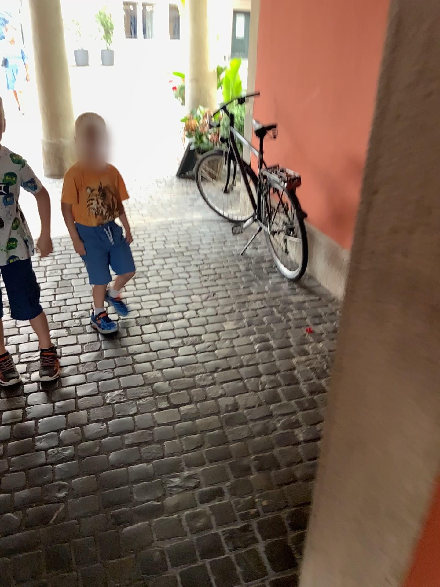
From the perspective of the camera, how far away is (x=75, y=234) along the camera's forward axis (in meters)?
2.50

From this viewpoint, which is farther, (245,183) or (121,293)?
(245,183)

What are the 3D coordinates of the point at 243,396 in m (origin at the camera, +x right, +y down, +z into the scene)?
(0.11, 0.51, 2.27)

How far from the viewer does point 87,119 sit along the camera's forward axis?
2.22 metres

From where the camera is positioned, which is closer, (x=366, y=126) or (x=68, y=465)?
(x=68, y=465)

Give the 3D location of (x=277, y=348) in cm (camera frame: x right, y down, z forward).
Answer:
(32, 33, 264)

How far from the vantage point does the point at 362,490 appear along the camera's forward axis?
2.04 feet

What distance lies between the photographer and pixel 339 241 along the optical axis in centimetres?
324

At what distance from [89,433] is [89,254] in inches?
36.7

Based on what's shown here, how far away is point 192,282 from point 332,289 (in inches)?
36.9

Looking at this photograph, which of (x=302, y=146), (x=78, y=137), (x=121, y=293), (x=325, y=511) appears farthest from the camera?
(x=302, y=146)

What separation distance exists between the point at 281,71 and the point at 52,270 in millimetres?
2204

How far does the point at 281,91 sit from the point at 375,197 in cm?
336

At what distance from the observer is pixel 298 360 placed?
2.55 meters

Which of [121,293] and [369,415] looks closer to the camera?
[369,415]

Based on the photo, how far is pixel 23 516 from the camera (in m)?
1.67

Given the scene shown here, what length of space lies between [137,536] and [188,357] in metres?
1.04

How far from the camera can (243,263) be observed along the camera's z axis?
11.8ft

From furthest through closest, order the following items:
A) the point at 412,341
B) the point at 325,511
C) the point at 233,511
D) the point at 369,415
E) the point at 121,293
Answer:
the point at 121,293 → the point at 233,511 → the point at 325,511 → the point at 369,415 → the point at 412,341

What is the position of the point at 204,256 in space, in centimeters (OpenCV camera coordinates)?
(-12, -23, 372)

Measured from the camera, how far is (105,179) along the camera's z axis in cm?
242

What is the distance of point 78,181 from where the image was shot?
2.36 meters

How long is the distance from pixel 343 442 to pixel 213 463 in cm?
135
